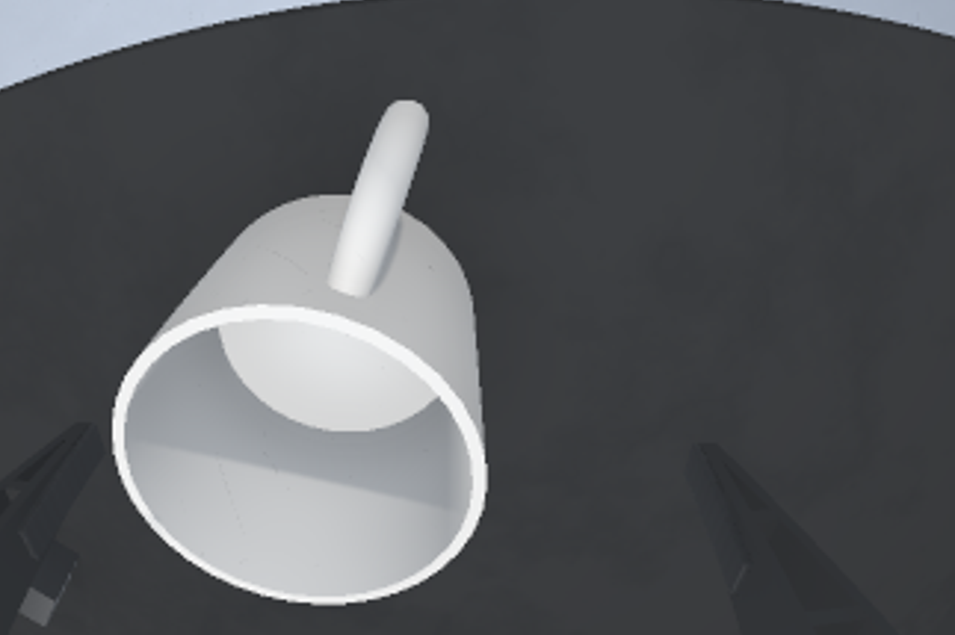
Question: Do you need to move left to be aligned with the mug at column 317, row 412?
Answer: yes

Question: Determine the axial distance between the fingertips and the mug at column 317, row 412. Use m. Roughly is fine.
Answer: approx. 0.10 metres

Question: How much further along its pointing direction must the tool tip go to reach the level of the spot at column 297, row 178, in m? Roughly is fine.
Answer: approx. 0.11 metres

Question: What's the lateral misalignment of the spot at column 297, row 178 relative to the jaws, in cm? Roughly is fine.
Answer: left by 4 centimetres

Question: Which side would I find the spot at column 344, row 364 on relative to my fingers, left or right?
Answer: left

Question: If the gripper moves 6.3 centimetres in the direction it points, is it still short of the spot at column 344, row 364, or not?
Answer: yes

